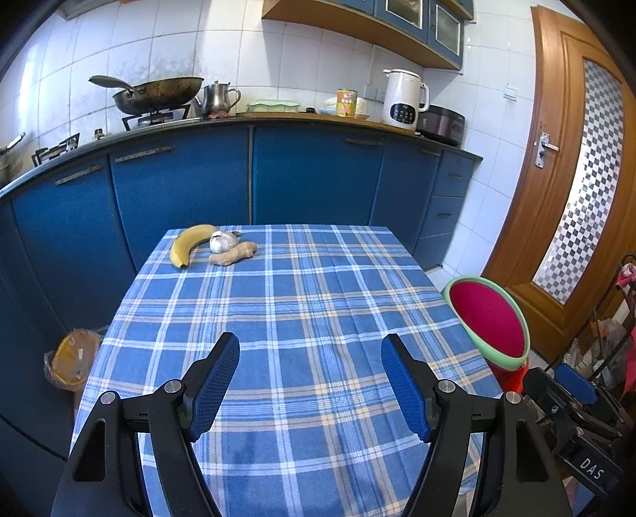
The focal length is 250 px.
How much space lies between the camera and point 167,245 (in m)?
0.462

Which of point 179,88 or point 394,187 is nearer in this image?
point 179,88

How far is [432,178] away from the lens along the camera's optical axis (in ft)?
3.224

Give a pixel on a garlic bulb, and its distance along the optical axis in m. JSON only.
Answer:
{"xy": [222, 241], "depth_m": 0.435}

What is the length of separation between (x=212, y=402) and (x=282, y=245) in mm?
425

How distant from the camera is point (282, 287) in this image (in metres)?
0.389

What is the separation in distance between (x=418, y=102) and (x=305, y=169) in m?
0.685

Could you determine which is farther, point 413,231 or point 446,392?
point 413,231

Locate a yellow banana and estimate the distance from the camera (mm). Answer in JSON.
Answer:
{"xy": [189, 243], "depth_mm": 436}

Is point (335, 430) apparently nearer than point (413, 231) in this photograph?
Yes

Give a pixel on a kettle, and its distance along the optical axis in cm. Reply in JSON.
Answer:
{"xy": [404, 100], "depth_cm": 81.4}

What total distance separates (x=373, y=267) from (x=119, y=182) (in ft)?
2.089

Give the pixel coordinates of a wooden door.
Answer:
(572,191)

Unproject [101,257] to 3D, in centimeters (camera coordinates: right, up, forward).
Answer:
(-60.2, 3.9, 50.5)

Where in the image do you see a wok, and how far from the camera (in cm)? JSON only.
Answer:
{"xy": [159, 94], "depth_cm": 46.7}

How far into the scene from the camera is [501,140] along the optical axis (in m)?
0.896

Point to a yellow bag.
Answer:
[74, 358]

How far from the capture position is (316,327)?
0.328 m

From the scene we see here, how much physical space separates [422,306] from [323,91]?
116.6cm

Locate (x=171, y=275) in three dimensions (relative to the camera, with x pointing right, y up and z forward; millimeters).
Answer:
(-251, -7, 383)

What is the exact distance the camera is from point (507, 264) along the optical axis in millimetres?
995

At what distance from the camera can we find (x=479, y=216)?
1185mm

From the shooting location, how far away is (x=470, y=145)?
108.7 cm
